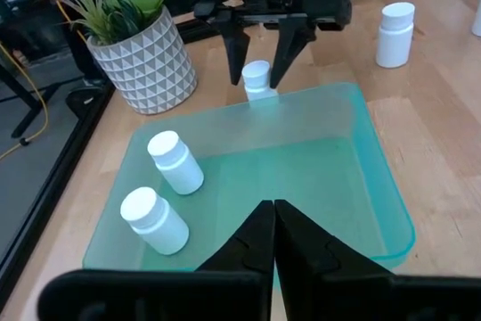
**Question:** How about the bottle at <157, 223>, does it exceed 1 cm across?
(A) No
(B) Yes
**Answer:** (B) Yes

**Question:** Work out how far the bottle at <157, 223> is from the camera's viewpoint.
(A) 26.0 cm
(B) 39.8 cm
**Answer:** (A) 26.0 cm

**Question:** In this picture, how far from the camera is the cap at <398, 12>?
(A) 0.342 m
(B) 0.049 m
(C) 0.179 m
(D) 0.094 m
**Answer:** (A) 0.342 m

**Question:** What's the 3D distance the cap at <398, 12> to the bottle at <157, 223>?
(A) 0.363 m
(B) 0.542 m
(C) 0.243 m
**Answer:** (A) 0.363 m

